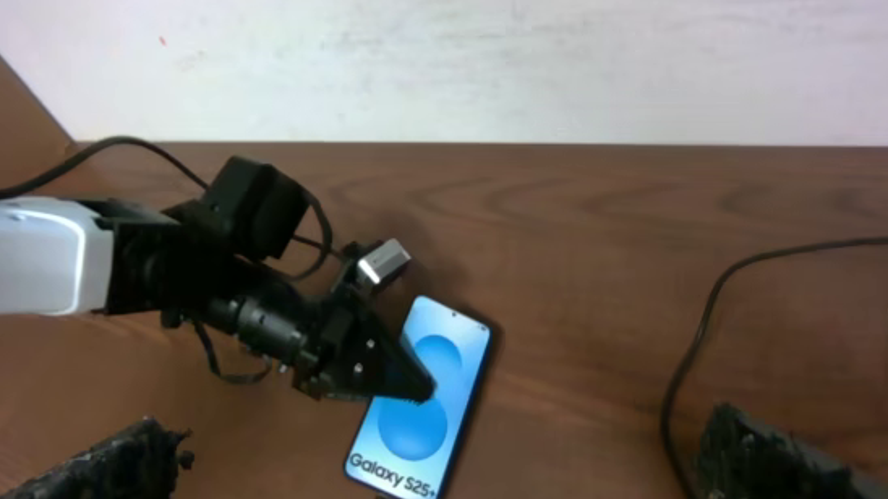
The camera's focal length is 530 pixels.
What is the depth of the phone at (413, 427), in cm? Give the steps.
True span ≈ 15.2 cm
Opposite edges: (387, 492), (461, 314)
Span in the image = √((461 - 387)² + (492 - 314)²) = 193 px
Depth = focal length · true span / span in the image = 530 · 15.2 / 193 = 41.7 cm
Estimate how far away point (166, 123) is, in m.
0.834
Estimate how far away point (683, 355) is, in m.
0.430
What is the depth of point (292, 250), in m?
0.628
